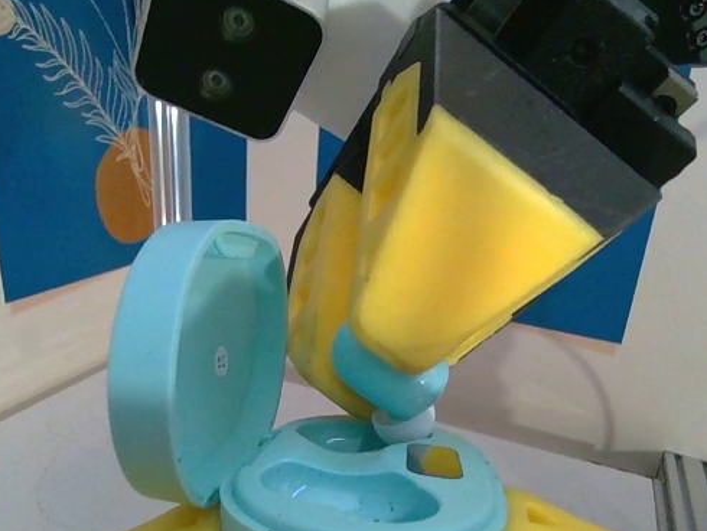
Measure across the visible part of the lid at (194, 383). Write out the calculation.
Real span ≈ 4.0 cm
Edges: (186, 502), (206, 222)
Apparent span = √((206 - 186)² + (502 - 222)²) = 281 px
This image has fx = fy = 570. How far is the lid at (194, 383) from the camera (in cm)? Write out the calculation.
Depth = focal length · real span / apparent span = 570 · 4.0 / 281 = 8.1 cm
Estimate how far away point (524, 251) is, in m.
0.09
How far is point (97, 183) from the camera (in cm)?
74.4
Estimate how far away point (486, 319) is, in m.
0.09
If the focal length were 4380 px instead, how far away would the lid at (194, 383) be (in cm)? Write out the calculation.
Depth = focal length · real span / apparent span = 4380 · 4.0 / 281 = 62.3 cm
